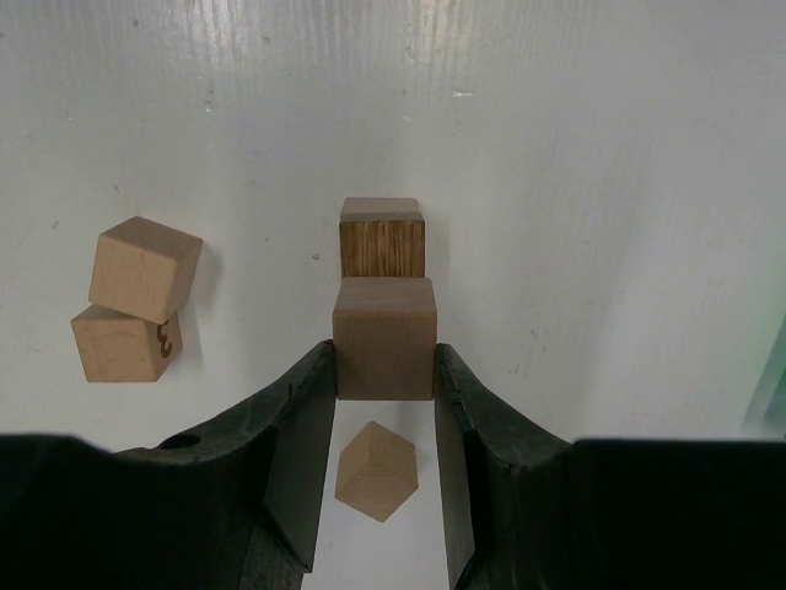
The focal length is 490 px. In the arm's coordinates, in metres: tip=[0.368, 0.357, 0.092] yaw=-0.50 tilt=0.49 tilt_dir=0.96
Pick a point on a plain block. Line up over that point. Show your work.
Plain block: at (124, 349)
Going straight down, the gripper lands at: (385, 352)
Offset right in the image ~ -0.107 m
Offset up in the image ~ -0.022 m
Image right, in the arm's axes = (cos(yaw), sin(yaw)) = (cos(-0.50), sin(-0.50)) = (0.878, -0.479)
Image up, in the arm's axes = (-sin(yaw), cos(yaw)) = (0.479, 0.878)
Move = offset right * image right + offset up * image up = -0.107 * (0.878, -0.479) + (-0.022) * (0.479, 0.878) = (-0.104, 0.032) m
New position = tip + move = (0.368, 0.357) + (-0.104, 0.032) = (0.264, 0.389) m
Length of the move = sqrt((-0.104)**2 + 0.032**2) = 0.109 m
Lined up before moving (within 0.02 m)? 0.109 >= 0.02, so no
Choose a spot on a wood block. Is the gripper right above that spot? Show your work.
Wood block: at (377, 466)
Going straight down, the gripper lands at: (385, 352)
Offset right in the image ~ -0.005 m
Offset up in the image ~ -0.088 m
Image right, in the arm's axes = (cos(yaw), sin(yaw)) = (cos(-0.50), sin(-0.50)) = (0.878, -0.479)
Image up, in the arm's axes = (-sin(yaw), cos(yaw)) = (0.479, 0.878)
Move = offset right * image right + offset up * image up = -0.005 * (0.878, -0.479) + (-0.088) * (0.479, 0.878) = (-0.047, -0.075) m
New position = tip + move = (0.368, 0.357) + (-0.047, -0.075) = (0.321, 0.282) m
Length of the move = sqrt((-0.047)**2 + (-0.075)**2) = 0.089 m
Lined up (within 0.02 m)? 0.089 >= 0.02, so no
